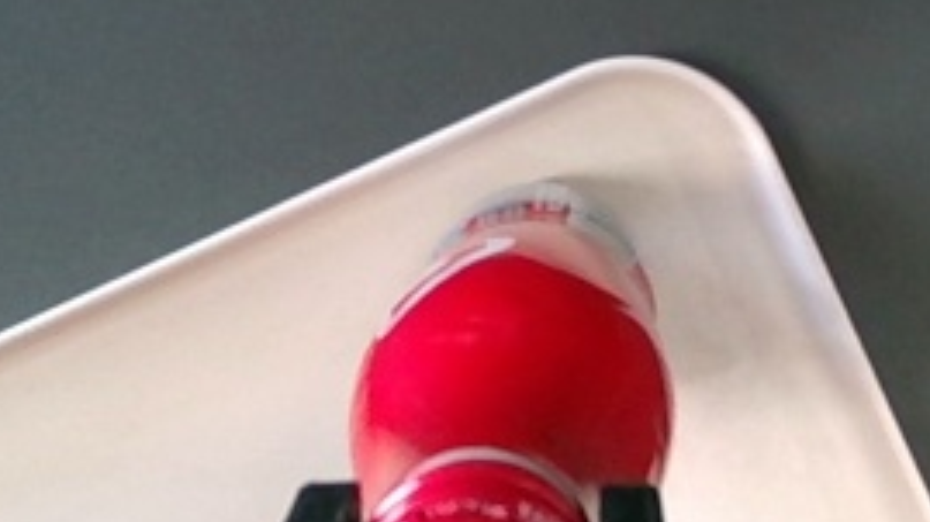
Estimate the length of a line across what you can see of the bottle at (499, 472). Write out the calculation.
Actual span ≈ 4.0 cm
Opposite edges: (357, 471), (654, 475)
Span in the image = √((654 − 357)² + (475 − 471)²) = 297 px
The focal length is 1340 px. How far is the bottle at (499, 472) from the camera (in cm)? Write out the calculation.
Depth = focal length × actual span / span in the image = 1340 × 4.0 / 297 = 18.0 cm
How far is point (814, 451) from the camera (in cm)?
31.2
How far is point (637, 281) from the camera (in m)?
0.251
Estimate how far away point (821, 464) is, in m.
0.312
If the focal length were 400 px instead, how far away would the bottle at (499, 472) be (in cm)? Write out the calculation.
Depth = focal length × actual span / span in the image = 400 × 4.0 / 297 = 5.4 cm
